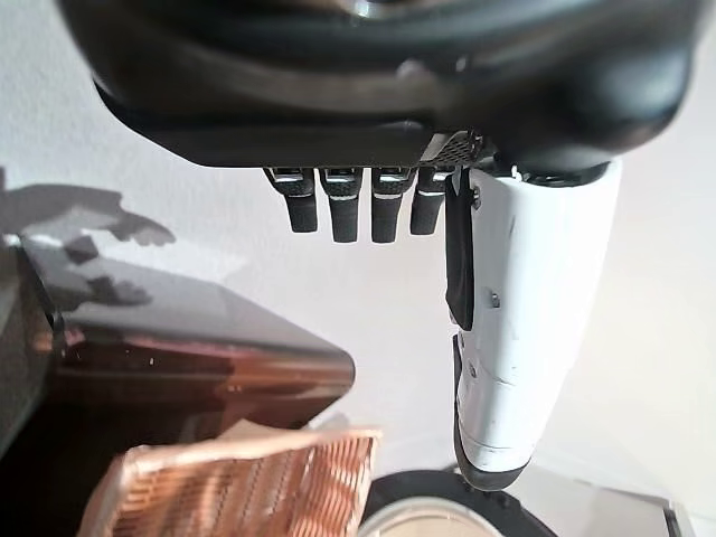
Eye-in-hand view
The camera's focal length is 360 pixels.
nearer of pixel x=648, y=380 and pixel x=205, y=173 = pixel x=205, y=173
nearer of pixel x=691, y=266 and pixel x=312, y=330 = pixel x=312, y=330
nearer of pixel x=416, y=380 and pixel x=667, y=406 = pixel x=416, y=380
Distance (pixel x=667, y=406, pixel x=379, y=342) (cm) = 81.2
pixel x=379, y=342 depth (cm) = 62.6
